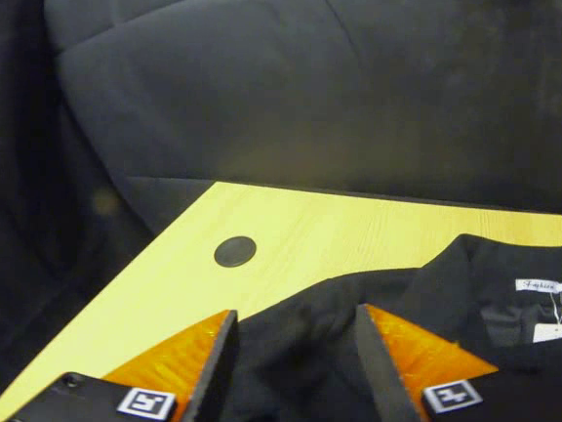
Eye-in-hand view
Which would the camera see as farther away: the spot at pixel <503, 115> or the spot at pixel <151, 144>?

the spot at pixel <151, 144>

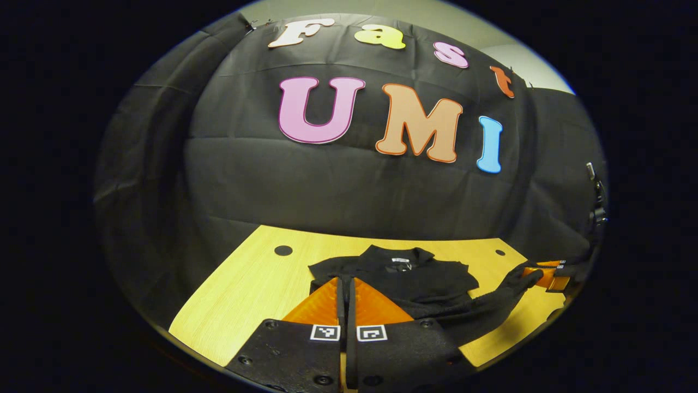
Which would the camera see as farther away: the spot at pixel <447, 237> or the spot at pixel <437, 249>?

the spot at pixel <447, 237>

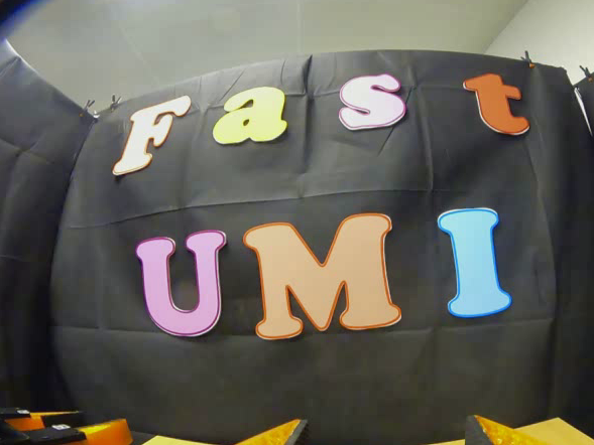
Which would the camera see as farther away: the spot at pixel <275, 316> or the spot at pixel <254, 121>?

the spot at pixel <254, 121>

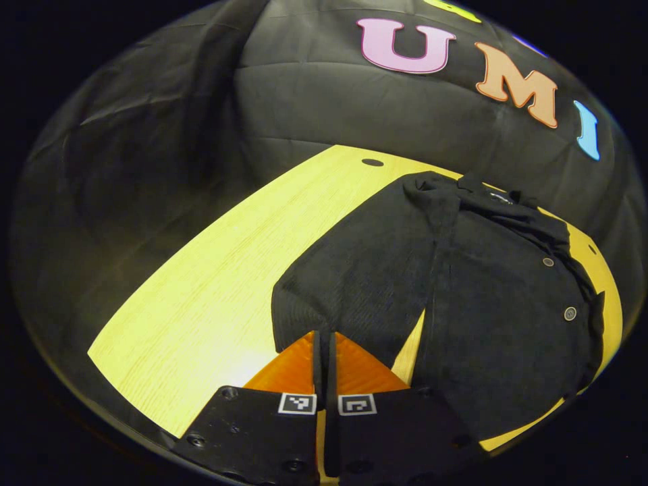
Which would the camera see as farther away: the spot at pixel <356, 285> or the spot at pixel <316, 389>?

the spot at pixel <356, 285>

